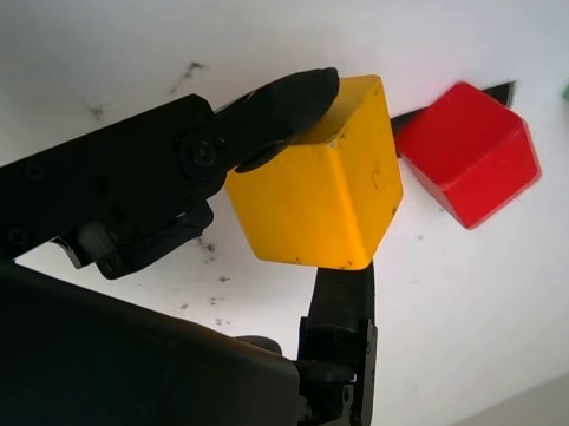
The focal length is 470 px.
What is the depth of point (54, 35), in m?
0.16
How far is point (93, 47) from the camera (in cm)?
16.7
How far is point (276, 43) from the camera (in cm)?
19.1
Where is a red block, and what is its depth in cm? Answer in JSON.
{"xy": [468, 149], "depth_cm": 22.0}
